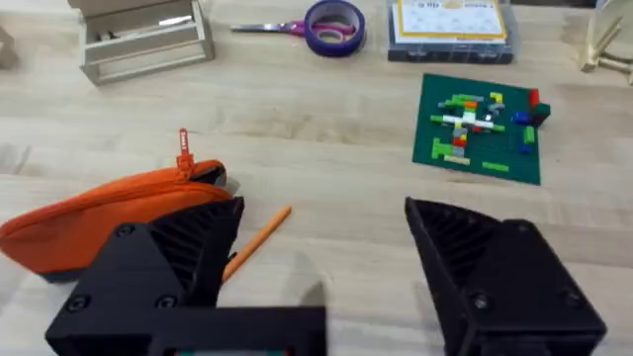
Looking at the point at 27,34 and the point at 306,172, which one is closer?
the point at 306,172

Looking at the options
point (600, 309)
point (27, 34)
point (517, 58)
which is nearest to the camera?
point (600, 309)

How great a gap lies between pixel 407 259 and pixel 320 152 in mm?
177

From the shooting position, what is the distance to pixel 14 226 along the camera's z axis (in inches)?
13.94

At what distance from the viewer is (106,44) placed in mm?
541

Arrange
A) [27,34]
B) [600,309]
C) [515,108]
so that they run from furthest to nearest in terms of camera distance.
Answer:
1. [27,34]
2. [515,108]
3. [600,309]

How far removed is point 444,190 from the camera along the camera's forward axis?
17.92 inches

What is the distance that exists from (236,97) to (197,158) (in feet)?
0.374

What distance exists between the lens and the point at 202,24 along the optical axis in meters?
0.556

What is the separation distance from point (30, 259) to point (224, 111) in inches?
11.22

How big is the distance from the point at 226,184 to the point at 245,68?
0.674 ft

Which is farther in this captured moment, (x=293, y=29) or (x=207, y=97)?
(x=293, y=29)

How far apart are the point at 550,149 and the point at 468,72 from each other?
0.162 metres

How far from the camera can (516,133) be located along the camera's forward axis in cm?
48.6

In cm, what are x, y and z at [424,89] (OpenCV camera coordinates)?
(15.3, -12.3, 53.3)

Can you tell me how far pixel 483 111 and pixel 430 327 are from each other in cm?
28.9

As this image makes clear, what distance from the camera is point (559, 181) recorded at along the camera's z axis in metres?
0.457

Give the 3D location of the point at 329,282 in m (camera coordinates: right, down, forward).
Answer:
(0.010, 0.123, 0.406)

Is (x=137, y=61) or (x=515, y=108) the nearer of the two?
(x=515, y=108)

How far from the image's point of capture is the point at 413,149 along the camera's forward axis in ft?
1.588

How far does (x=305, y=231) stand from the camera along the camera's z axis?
1.425ft

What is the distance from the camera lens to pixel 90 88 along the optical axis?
0.555 metres

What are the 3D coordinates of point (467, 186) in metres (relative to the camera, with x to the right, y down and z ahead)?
(0.185, 0.017, 0.458)
